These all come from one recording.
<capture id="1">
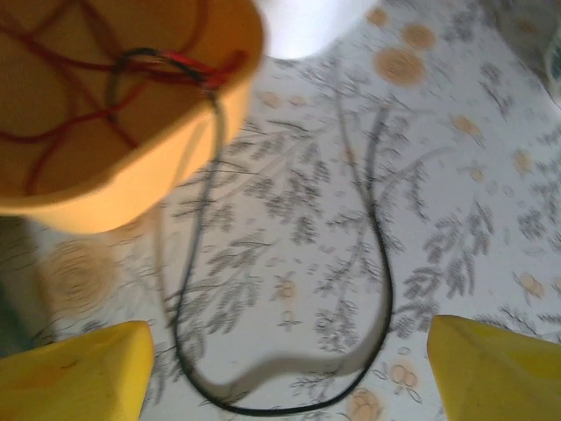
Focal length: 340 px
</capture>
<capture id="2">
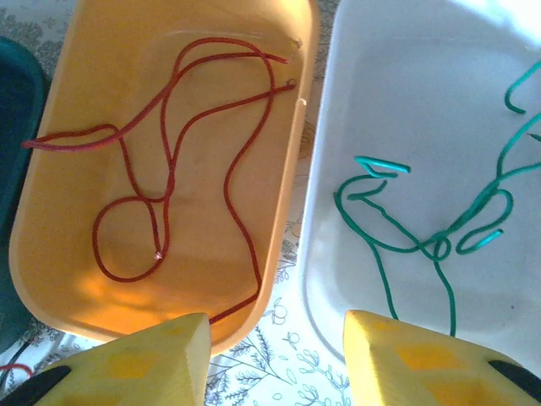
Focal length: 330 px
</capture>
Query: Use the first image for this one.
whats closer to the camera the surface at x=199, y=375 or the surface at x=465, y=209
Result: surface at x=199, y=375
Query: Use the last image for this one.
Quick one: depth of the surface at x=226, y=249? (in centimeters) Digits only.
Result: 24.3
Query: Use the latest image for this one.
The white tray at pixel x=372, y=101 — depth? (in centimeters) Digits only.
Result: 24.4
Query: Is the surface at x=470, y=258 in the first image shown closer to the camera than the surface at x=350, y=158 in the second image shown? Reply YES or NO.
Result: YES
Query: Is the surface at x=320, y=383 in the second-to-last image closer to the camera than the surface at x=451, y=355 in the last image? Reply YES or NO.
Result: NO
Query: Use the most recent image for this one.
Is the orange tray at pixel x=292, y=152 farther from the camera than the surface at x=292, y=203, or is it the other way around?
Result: surface at x=292, y=203
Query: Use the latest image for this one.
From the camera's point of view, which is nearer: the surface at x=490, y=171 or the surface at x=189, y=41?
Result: surface at x=490, y=171
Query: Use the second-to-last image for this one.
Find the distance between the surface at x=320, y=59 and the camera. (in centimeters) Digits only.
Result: 25.5
